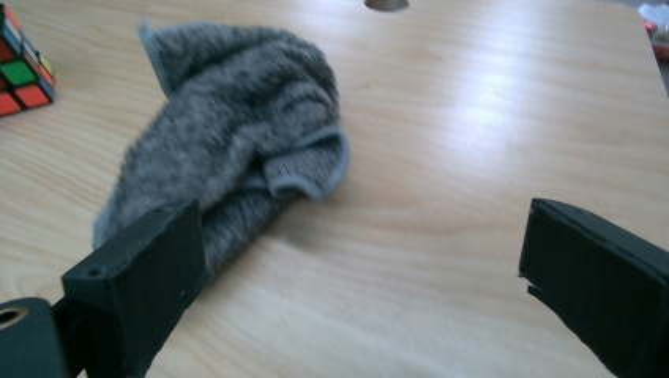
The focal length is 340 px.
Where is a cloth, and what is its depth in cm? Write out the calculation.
Position in the image: (239, 133)
Opposite edges: (144, 132), (341, 177)
Apparent size = √((341 - 144)² + (177 - 132)²) = 202 px
Physical size ≈ 10.2 cm
Depth = focal length · physical size / apparent size = 340 · 10.2 / 202 = 17.2 cm
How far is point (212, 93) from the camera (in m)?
0.174
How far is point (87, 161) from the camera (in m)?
0.227
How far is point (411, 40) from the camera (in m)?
0.323
